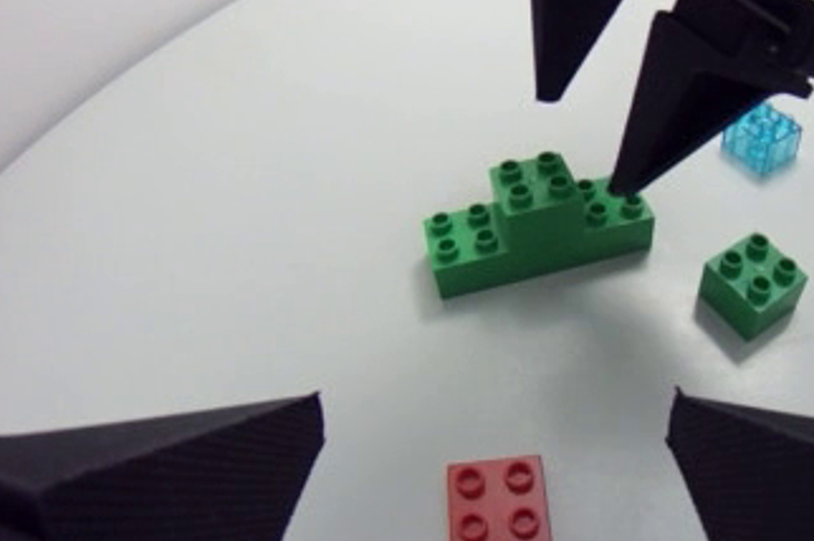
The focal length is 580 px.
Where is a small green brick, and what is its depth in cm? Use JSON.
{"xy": [752, 286], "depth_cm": 20.0}
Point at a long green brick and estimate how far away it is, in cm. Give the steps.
Pixel: (554, 226)
Edges: (522, 162), (549, 272)
Apparent size = sqrt((549 - 522)^2 + (272 - 162)^2) = 113 px
Physical size ≈ 4.7 cm
Distance = focal length * physical size / apparent size = 580 * 4.7 / 113 = 24.1 cm
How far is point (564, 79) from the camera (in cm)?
24.2
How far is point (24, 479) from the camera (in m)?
0.039
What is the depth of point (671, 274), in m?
0.237
